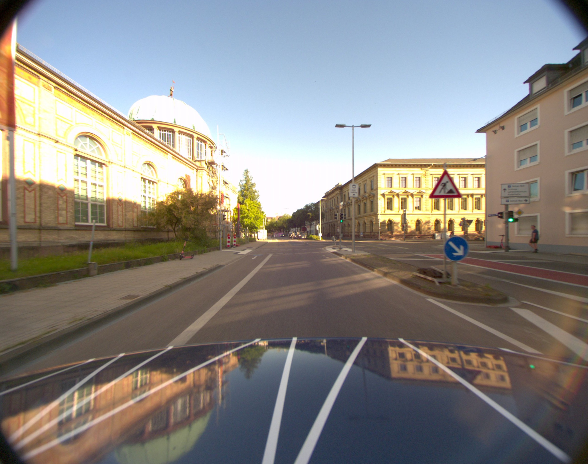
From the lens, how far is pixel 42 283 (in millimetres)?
5766

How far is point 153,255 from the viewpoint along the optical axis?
1097cm

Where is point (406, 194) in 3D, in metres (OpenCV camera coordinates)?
(23.94, -8.50, 44.30)

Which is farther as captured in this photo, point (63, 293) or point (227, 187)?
point (227, 187)

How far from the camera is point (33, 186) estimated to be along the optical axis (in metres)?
10.1

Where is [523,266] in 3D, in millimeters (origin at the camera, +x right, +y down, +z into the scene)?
(10635, 1505, 9626)

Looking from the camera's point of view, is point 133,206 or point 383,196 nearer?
point 133,206

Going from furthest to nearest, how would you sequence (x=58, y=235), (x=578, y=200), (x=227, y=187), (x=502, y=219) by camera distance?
(x=227, y=187), (x=502, y=219), (x=578, y=200), (x=58, y=235)

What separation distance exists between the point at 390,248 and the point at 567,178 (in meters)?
11.8

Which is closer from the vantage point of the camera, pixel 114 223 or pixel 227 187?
pixel 114 223

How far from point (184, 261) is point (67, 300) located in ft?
22.4

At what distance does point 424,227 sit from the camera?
1748 inches

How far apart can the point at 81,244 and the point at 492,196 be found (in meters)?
31.6

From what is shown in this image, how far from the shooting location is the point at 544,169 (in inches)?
581

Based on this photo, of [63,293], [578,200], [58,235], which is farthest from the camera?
[578,200]

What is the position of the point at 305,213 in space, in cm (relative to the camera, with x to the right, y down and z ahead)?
(277, -564, 5690)

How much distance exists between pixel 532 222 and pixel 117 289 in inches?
992

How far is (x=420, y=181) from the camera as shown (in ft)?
147

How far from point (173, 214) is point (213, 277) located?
351 inches

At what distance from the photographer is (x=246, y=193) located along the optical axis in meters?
57.6

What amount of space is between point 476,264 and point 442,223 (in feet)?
137

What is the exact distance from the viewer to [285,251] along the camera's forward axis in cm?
1824

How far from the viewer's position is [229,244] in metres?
20.2
